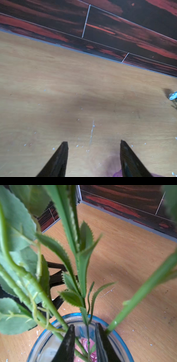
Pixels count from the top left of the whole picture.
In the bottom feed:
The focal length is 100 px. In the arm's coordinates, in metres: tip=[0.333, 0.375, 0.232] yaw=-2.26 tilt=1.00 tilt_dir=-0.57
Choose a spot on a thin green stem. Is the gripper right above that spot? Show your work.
Thin green stem: pixel (87, 332)
Where the gripper would land: (96, 333)
Offset right in the image ≈ 0.000 m
Offset up in the image ≈ -0.001 m
Image right, in the arm's axes = (cos(yaw), sin(yaw)) = (cos(-2.26), sin(-2.26)) = (-0.636, -0.772)
Image up, in the arm's axes = (-sin(yaw), cos(yaw)) = (0.772, -0.636)
Move = offset right × image right + offset up × image up = 0.000 × (-0.636, -0.772) + (-0.001) × (0.772, -0.636) = (-0.001, 0.001) m
New position = tip + move = (0.333, 0.375) + (-0.001, 0.001) = (0.332, 0.376) m
Distance to move = √((-0.001)² + 0.001²) = 0.001 m
Lined up (within 0.02 m)? 0.001 < 0.02, so yes
